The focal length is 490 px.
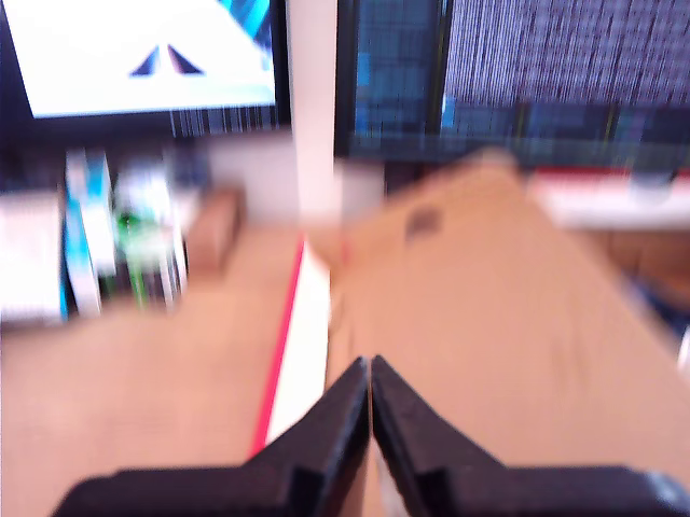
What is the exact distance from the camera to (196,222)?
47.6 cm

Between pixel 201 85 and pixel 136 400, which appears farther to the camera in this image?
pixel 201 85

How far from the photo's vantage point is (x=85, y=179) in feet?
1.42

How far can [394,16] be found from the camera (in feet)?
1.38

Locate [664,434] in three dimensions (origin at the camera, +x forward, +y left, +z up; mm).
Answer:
(197, -124, -67)

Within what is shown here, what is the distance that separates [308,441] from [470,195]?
14.61 inches

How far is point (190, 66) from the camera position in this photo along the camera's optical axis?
0.45 metres

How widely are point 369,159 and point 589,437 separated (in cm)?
32.8

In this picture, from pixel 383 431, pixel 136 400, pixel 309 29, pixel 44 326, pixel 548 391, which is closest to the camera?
pixel 383 431

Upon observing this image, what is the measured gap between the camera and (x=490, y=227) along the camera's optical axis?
0.38m

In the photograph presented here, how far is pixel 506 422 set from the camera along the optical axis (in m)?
0.24

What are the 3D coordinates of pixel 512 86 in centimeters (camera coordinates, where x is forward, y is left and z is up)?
(43.7, -13.9, 16.3)

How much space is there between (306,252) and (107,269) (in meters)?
0.17

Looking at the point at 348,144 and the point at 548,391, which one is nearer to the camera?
the point at 548,391

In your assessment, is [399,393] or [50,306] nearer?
[399,393]

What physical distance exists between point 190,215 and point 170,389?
0.20 metres

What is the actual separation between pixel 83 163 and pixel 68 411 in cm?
23.5

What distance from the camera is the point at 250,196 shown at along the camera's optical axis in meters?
0.60

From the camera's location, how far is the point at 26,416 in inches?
12.66

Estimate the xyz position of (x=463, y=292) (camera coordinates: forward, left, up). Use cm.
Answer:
(33.5, -7.3, -1.6)

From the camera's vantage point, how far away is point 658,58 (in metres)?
0.42

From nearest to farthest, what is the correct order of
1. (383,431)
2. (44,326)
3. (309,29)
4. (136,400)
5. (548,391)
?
(383,431) → (548,391) → (136,400) → (44,326) → (309,29)

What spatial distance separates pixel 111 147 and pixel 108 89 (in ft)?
0.17
